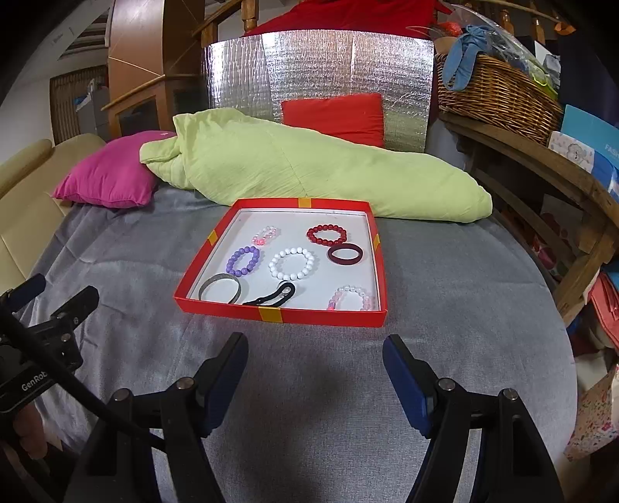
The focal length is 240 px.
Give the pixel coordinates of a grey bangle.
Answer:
(219, 292)

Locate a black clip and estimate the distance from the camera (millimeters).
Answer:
[273,295], 293 millimeters

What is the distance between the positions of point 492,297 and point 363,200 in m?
0.295

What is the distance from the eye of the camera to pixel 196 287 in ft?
1.033

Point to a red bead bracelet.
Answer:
(326, 235)

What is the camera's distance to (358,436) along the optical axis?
0.585 ft

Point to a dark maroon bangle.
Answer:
(344, 254)

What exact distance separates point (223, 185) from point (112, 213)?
0.409 m

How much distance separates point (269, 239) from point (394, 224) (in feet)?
0.783

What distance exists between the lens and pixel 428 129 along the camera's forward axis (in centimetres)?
81.5

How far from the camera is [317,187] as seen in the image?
0.454m

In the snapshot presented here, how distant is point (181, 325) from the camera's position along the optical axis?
0.883ft

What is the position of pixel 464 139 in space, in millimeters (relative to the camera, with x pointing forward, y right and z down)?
(784, 676, -596)

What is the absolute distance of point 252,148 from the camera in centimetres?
43.6

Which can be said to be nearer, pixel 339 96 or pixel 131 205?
pixel 131 205

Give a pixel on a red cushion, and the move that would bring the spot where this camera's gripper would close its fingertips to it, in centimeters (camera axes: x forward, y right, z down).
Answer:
(332, 116), offset (65.1, 7.2, -64.4)

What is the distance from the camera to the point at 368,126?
77.0 cm

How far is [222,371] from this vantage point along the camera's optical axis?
0.265 ft

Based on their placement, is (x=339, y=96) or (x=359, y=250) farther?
(x=339, y=96)

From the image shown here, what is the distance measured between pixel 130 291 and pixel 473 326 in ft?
1.717

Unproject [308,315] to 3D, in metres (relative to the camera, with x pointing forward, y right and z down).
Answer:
(0.259, -0.006, 0.047)

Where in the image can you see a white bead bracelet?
[292,264]

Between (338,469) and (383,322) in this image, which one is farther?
(383,322)
